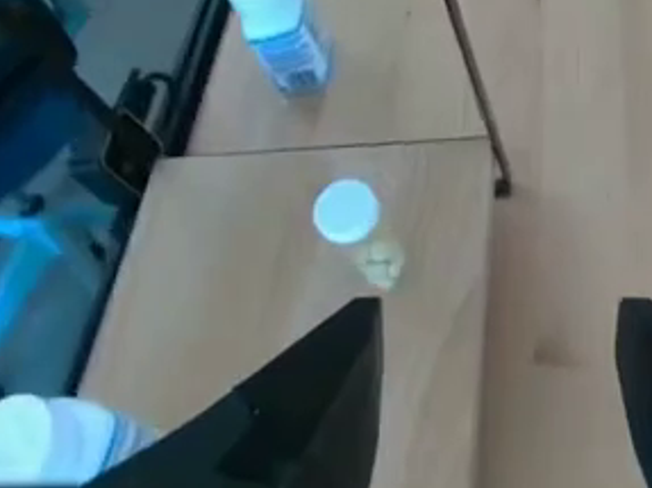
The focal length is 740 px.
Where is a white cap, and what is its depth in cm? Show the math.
Position in the image: (346, 205)
Edges: (314, 212), (378, 212)
Apparent size = 378 - 314 = 64 px
Physical size ≈ 2.7 cm
Distance = focal length * physical size / apparent size = 740 * 2.7 / 64 = 31.2 cm
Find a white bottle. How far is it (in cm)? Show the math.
Position in the image: (287, 41)
Edges: (247, 43), (309, 14)
Apparent size = sqrt((309 - 247)^2 + (43 - 14)^2) = 68 px
Physical size ≈ 4.1 cm
Distance = focal length * physical size / apparent size = 740 * 4.1 / 68 = 44.6 cm
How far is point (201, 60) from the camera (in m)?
0.53
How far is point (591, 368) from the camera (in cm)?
34.3
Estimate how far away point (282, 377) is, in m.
0.07
